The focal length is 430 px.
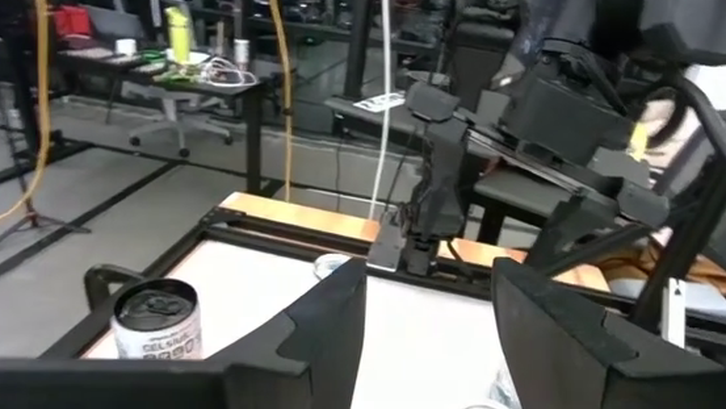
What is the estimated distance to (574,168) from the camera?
27.5 cm

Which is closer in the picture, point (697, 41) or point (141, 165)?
point (697, 41)

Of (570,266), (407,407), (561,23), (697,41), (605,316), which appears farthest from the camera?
(570,266)

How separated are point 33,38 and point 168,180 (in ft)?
3.13

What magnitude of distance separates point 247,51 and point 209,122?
1275 mm

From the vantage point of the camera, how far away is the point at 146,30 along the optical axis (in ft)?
7.70

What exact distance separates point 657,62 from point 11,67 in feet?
8.88

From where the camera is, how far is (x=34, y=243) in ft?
6.55

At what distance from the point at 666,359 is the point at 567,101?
18.5 centimetres

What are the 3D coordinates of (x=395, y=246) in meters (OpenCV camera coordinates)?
(0.059, 0.074, 0.747)

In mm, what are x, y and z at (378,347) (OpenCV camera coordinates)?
(22, 188, 561)

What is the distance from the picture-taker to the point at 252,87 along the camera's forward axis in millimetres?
1947

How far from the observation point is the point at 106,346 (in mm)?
518

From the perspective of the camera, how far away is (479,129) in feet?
0.93

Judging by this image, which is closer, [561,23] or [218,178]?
[561,23]

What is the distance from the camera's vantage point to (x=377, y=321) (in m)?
0.60

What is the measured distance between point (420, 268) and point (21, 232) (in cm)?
216.4

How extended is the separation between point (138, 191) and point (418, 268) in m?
2.30

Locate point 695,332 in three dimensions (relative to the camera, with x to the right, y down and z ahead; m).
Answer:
(0.515, 0.198, 0.624)

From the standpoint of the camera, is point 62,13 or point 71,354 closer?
point 71,354

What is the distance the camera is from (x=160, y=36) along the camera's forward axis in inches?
94.22

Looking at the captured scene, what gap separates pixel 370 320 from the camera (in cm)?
60.4

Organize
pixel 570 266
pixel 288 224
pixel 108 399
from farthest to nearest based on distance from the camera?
pixel 288 224 > pixel 570 266 > pixel 108 399
